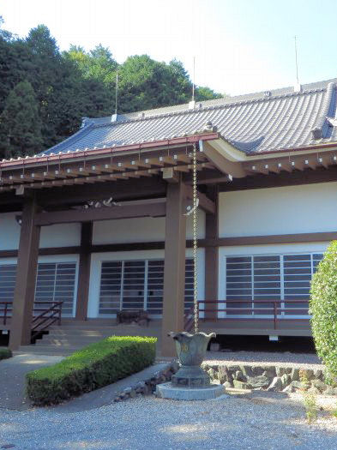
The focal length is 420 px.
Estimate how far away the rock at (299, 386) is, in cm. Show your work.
Edges: (289, 385), (310, 384)
Actual size ≈ 36.2 cm
Size in the image = √((310 − 289)² + (385 − 384)²) = 21 px
Depth = focal length × actual size / size in the image = 420 × 36.2 / 21 = 724.0 cm
